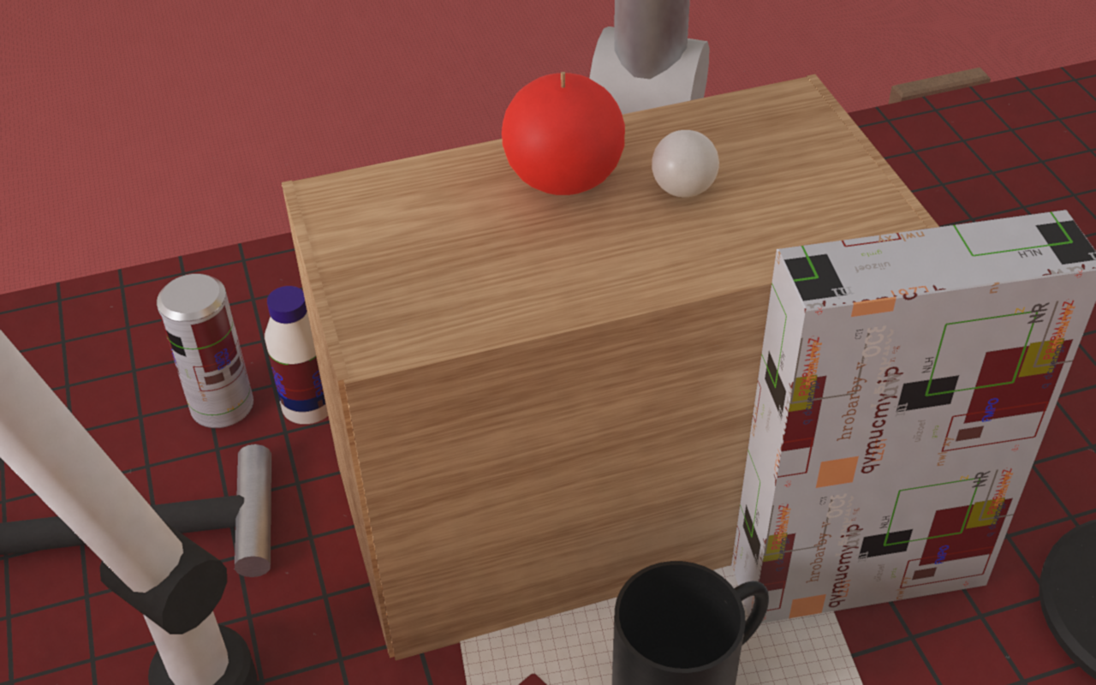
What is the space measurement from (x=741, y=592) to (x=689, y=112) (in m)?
0.330

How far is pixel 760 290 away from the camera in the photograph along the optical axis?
802mm

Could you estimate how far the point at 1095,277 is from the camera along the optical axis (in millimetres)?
767

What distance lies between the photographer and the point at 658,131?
90.9 cm

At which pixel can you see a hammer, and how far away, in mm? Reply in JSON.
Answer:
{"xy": [184, 518], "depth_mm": 1021}

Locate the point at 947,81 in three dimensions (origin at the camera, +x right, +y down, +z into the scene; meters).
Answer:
(0.601, -0.393, 1.995)

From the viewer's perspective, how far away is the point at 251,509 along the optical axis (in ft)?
3.351

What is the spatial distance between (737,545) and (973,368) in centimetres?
24.9

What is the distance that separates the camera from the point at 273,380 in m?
1.153

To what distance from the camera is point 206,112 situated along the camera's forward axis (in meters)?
2.966

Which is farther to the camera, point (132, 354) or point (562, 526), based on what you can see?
point (132, 354)

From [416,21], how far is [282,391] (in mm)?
2276

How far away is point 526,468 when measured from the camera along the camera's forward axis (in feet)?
2.790

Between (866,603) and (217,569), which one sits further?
(866,603)

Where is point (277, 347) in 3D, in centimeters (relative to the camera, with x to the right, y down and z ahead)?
(-21.5, 0.4, 105.6)

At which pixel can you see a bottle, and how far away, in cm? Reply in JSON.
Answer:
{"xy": [294, 357], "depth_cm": 105.9}

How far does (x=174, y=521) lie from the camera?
3.349ft

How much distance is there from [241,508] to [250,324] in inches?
9.06

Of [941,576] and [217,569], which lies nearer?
[217,569]
